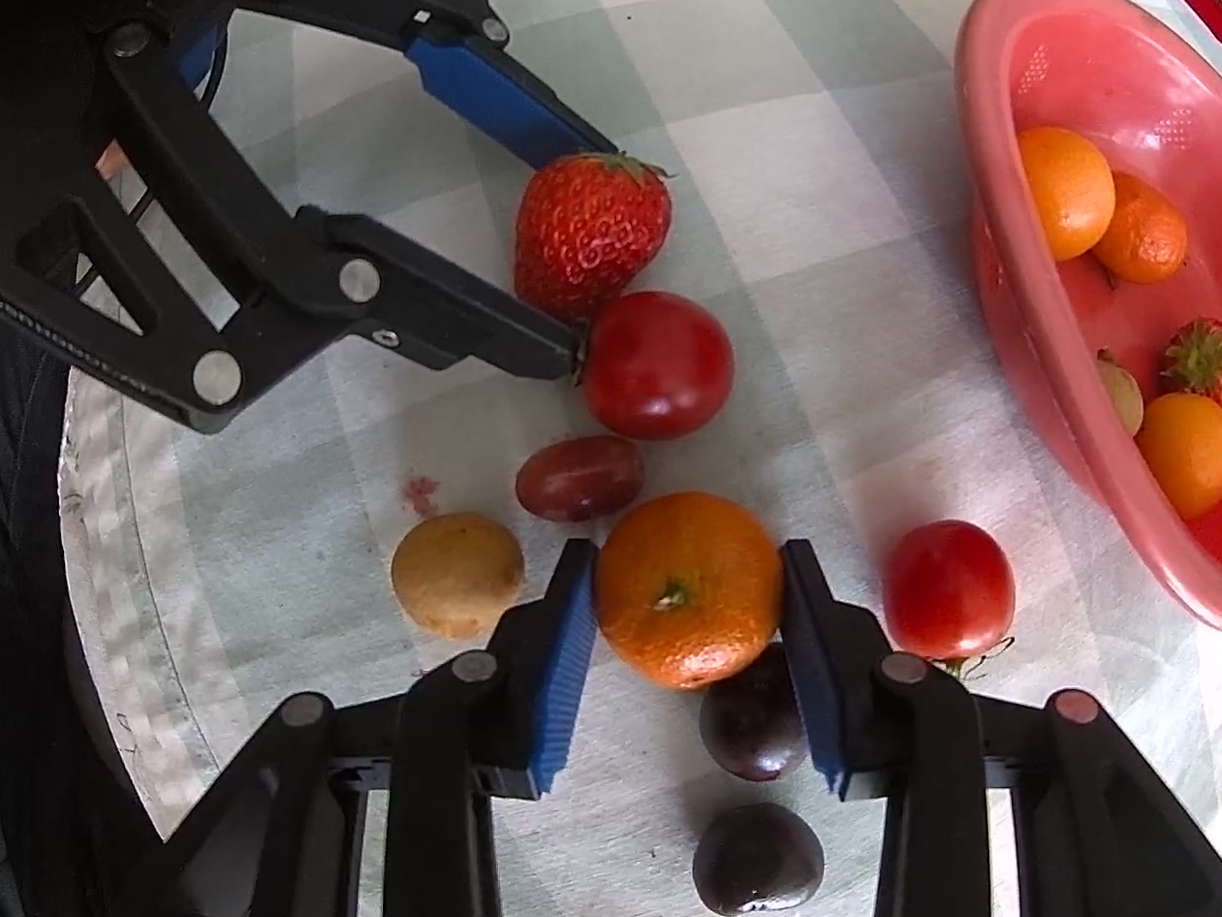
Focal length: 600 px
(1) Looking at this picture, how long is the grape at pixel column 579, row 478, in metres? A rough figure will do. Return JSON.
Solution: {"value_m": 0.03}
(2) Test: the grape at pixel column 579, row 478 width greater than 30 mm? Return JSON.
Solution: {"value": false}
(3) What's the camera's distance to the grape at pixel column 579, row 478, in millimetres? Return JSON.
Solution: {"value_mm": 116}
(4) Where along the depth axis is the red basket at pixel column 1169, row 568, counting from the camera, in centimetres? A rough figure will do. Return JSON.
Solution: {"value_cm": 8}
